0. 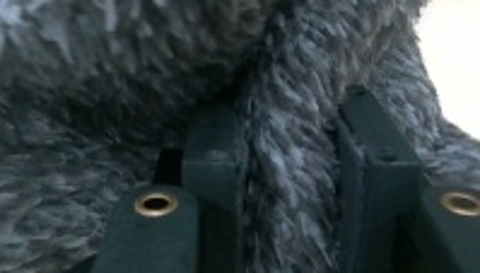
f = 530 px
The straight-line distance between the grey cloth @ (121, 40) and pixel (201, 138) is 0.02m.
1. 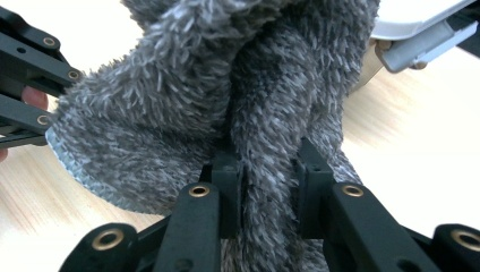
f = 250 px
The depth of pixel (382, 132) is 0.27m.
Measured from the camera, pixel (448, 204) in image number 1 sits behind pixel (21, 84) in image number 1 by 0.09m.
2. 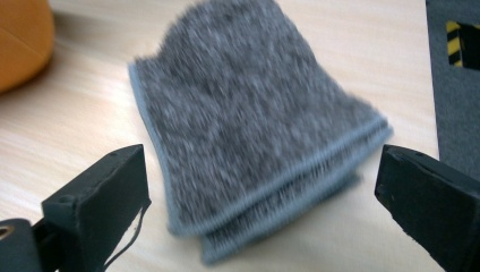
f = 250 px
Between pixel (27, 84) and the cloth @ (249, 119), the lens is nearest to the cloth @ (249, 119).
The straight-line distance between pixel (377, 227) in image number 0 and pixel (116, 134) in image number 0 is 0.05m.
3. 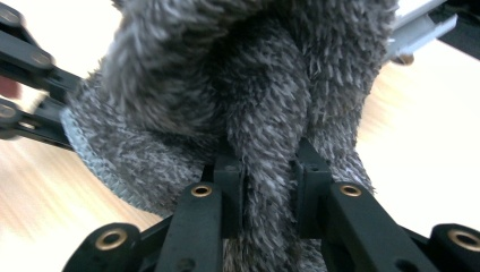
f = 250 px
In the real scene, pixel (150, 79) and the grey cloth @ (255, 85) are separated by 0.03m, point to point.
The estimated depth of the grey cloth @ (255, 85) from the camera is 0.08m.
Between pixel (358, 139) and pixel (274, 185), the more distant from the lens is pixel (358, 139).
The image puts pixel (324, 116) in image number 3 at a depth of 0.09m.
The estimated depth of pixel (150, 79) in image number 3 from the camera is 0.07m.
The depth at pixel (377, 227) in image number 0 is 0.08m.
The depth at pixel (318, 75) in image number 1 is 0.08m.
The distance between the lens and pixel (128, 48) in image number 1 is 0.28m.
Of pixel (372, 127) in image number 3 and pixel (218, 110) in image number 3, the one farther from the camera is pixel (372, 127) in image number 3.
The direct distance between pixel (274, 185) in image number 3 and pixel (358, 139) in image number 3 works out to 0.22m.
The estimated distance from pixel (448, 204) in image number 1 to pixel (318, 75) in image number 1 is 0.24m.
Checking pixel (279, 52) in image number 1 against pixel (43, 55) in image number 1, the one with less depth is pixel (279, 52) in image number 1.
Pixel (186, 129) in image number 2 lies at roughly 0.15m from the camera.
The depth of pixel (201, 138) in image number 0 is 0.08m.
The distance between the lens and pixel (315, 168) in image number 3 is 0.07m.
